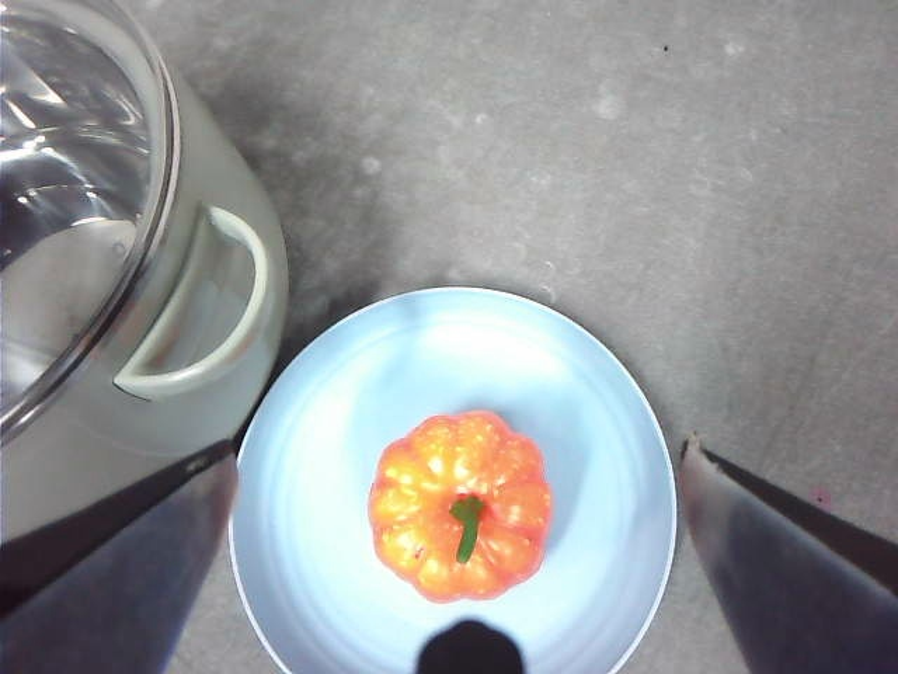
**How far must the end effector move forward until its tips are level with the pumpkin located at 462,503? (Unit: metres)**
0.094 metres ahead.

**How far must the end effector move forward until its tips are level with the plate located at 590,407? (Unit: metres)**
0.164 metres ahead.

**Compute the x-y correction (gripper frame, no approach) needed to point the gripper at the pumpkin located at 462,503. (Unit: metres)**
Move the gripper 0.001 metres to the right and 0.080 metres down.

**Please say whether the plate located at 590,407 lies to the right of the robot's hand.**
Yes

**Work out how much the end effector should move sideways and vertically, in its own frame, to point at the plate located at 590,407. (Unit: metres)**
In the gripper frame, pointing the fingers straight at the plate located at 590,407 calls for a shift of 0.065 metres to the right and 0.075 metres down.

